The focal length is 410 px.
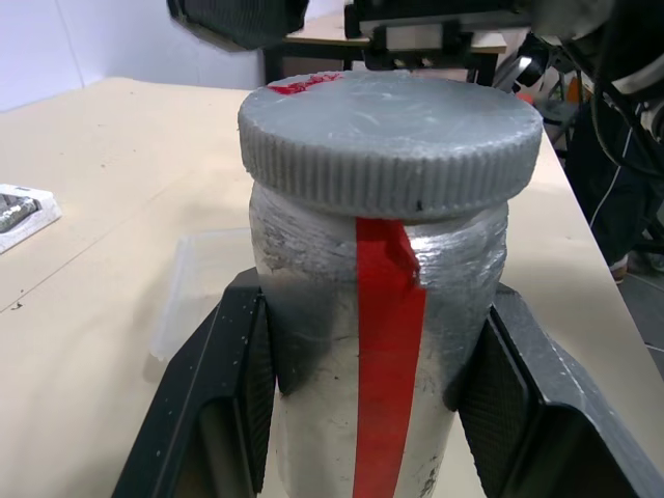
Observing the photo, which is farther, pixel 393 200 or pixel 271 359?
pixel 271 359

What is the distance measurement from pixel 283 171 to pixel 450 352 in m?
0.039

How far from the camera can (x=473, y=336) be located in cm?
6.8

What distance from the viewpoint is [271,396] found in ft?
0.259

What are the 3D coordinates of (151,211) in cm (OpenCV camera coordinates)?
(-16.6, -3.6, 37.5)

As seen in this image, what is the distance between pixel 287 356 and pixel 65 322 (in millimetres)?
250

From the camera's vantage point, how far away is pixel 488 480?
69 mm

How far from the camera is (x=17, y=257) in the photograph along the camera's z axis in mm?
317

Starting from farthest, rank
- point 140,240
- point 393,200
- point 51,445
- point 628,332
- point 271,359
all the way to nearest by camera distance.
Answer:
point 140,240 > point 628,332 > point 51,445 > point 271,359 > point 393,200

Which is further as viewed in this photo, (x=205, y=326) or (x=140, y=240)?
(x=140, y=240)

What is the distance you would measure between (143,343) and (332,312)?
0.221 meters

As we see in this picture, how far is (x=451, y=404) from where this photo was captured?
3.01 inches

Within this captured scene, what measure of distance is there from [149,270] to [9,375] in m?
0.106

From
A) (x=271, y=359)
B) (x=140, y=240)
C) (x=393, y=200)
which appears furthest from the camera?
(x=140, y=240)

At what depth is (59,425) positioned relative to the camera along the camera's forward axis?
20.1 centimetres

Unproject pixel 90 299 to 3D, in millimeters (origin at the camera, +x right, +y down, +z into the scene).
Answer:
(-165, 34, 278)

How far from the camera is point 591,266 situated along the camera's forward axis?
1.033 feet

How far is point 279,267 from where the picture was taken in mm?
65

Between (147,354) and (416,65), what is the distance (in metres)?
0.210

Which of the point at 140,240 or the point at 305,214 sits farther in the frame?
the point at 140,240

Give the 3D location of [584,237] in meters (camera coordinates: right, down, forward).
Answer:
(0.219, -0.011, 0.349)

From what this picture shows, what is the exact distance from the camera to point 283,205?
61mm

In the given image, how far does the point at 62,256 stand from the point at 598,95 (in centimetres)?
39.6
